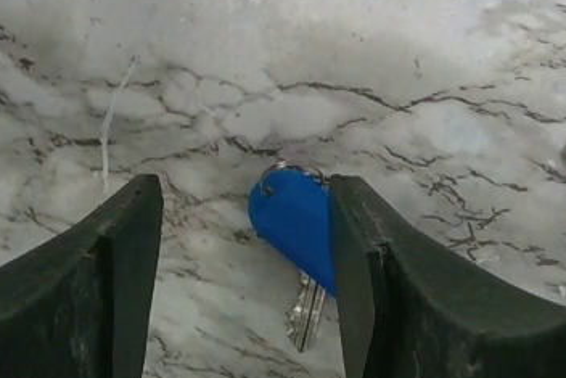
If the picture loses rows of pixels from its bottom, does the blue tag seen at (x=290, y=198) outlast the silver key seen at (x=304, y=316)? yes
Measuring distance in pixels from the image's bottom edge, which of the silver key seen at (x=304, y=316) or the blue tag seen at (x=290, y=198) is farther? the blue tag
